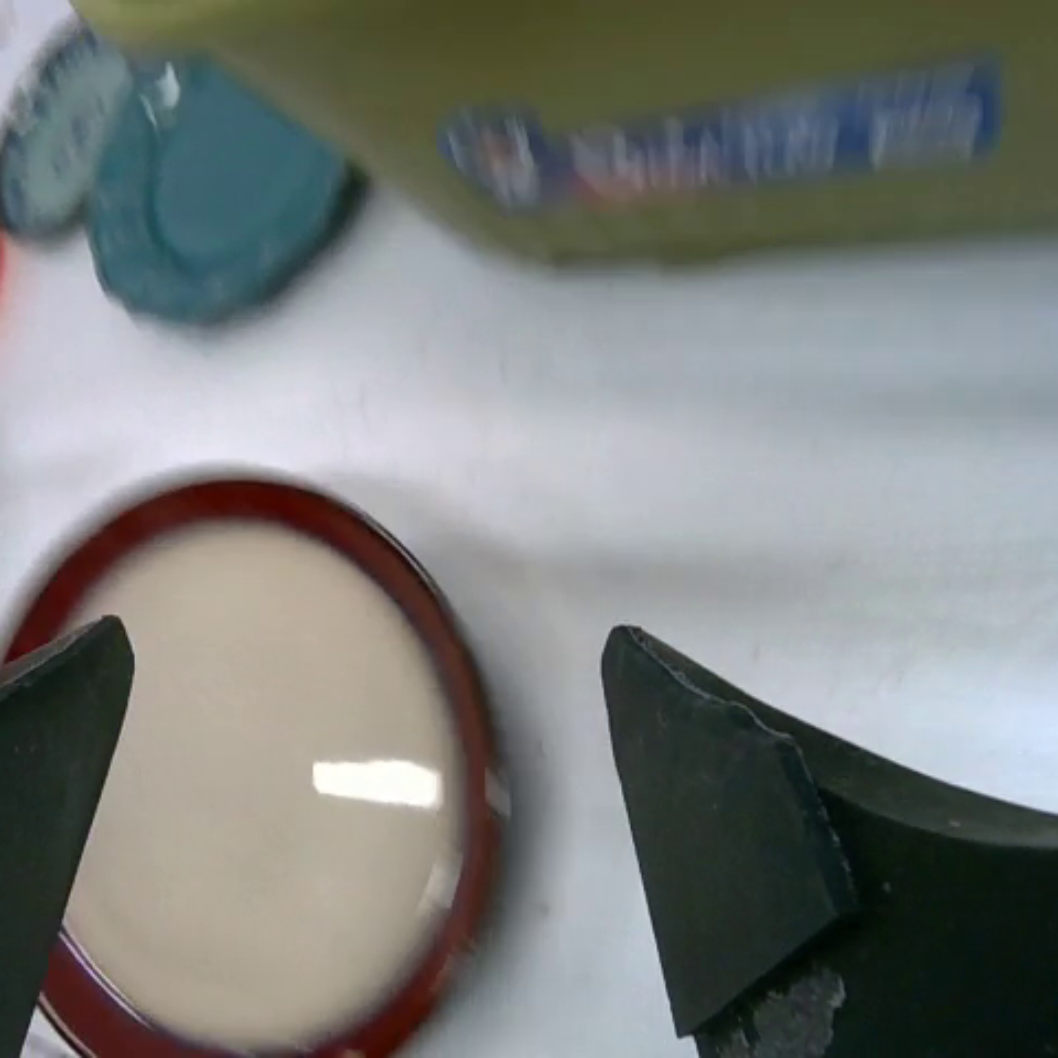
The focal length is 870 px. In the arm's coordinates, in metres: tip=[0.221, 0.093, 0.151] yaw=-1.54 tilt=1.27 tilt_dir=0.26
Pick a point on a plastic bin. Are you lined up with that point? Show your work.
Plastic bin: pixel (580, 126)
Spot straight below the gripper: (653, 711)
Error right in the picture ≈ 0.033 m, after correcting for the viewing angle (in raw pixels, the point is left of the landing spot)
Error up in the picture ≈ 0.117 m
Picture right, in the arm's axes = (cos(yaw), sin(yaw)) = (cos(-1.54), sin(-1.54)) = (0.031, -1.000)
Picture up, in the arm's axes = (-sin(yaw), cos(yaw)) = (1.000, 0.031)
Move = error right × picture right + error up × picture up = 0.033 × (0.031, -1.000) + 0.117 × (1.000, 0.031) = (0.118, -0.029) m
Target = tip + move = (0.221, 0.093) + (0.118, -0.029) = (0.339, 0.064) m
Distance to move = √(0.118² + (-0.029)²) = 0.122 m
Lined up (within 0.02 m)? 0.122 ≥ 0.02, so no
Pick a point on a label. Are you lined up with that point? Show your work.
Label: pixel (926, 115)
Spot straight below the gripper: (653, 711)
Error right in the picture ≈ 0.095 m
Error up in the picture ≈ 0.098 m
Picture right, in the arm's axes = (cos(yaw), sin(yaw)) = (cos(-1.54), sin(-1.54)) = (0.031, -1.000)
Picture up, in the arm's axes = (-sin(yaw), cos(yaw)) = (1.000, 0.031)
Move = error right × picture right + error up × picture up = 0.095 × (0.031, -1.000) + 0.098 × (1.000, 0.031) = (0.101, -0.092) m
Target = tip + move = (0.221, 0.093) + (0.101, -0.092) = (0.322, 0.001) m
Distance to move = √(0.101² + (-0.092)²) = 0.137 m
Lined up (within 0.02 m)? 0.137 ≥ 0.02, so no
